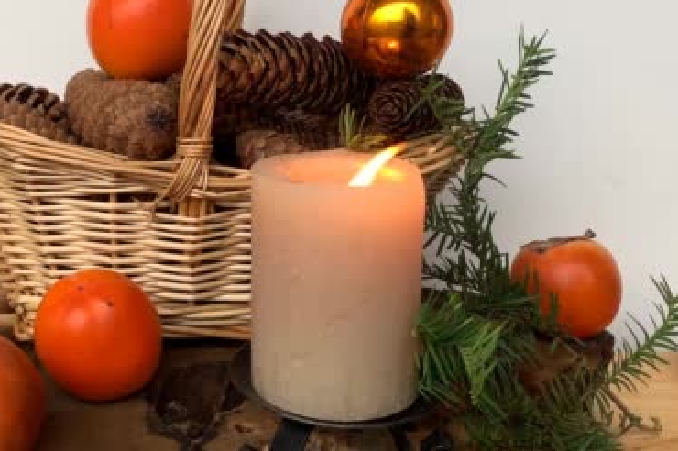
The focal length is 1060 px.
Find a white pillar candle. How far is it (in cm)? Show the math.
Position in the image: (336, 285)
Edge pixels: (334, 151), (338, 420)
Size in pixels = √((338 − 334)² + (420 − 151)²) = 269 px
Actual size ≈ 11.6 cm
Depth = focal length × actual size ÷ size in pixels = 1060 × 11.6 ÷ 269 = 45.7 cm
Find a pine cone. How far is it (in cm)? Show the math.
Position in the image: (290, 72)
Edge pixels: (218, 63), (374, 83)
Size in pixels = √((374 − 218)² + (83 − 63)²) = 157 px
Actual size ≈ 8.3 cm
Depth = focal length × actual size ÷ size in pixels = 1060 × 8.3 ÷ 157 = 56.0 cm
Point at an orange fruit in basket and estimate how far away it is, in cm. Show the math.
Position in the image: (98, 336)
Edge pixels: (63, 279), (132, 391)
Size in pixels = √((132 − 63)² + (391 − 279)²) = 132 px
Actual size ≈ 6.4 cm
Depth = focal length × actual size ÷ size in pixels = 1060 × 6.4 ÷ 132 = 51.4 cm
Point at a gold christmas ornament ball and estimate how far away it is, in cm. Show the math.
Position in the image: (396, 24)
Edge pixels: (341, 30), (451, 19)
Size in pixels = √((451 − 341)² + (30 − 19)²) = 111 px
Actual size ≈ 5.8 cm
Depth = focal length × actual size ÷ size in pixels = 1060 × 5.8 ÷ 111 = 55.4 cm
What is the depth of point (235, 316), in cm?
57.1
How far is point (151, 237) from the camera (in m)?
0.56
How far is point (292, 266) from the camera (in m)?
0.46
